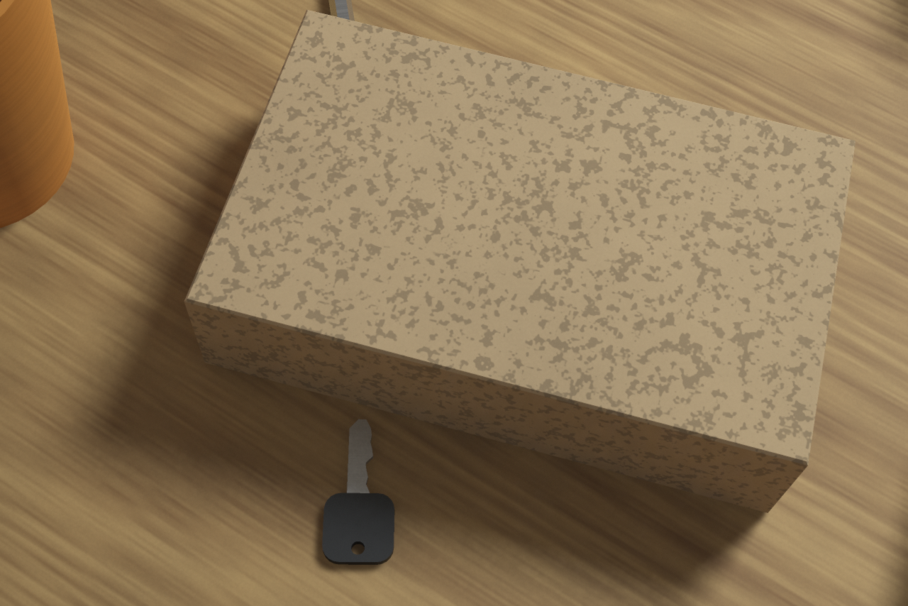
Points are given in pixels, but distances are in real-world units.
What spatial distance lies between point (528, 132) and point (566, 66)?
7.7 cm

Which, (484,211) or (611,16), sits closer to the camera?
(484,211)

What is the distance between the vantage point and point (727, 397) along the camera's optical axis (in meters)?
0.348

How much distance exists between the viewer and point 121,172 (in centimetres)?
42.6

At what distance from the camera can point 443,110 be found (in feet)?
1.276

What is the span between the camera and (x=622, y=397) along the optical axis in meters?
0.347

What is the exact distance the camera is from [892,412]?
395mm

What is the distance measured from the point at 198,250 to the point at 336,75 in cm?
7.4

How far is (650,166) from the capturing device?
1.254 ft

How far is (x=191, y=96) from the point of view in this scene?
0.441 meters

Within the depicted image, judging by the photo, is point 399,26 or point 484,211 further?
point 399,26

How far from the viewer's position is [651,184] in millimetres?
379

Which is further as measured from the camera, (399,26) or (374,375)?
(399,26)

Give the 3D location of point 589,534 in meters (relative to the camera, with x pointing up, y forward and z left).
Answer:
(-0.069, 0.374, -0.040)

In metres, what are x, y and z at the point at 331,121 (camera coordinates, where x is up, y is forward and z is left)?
(0.056, 0.385, 0.038)

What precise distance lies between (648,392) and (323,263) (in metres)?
0.100

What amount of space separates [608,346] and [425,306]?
53mm
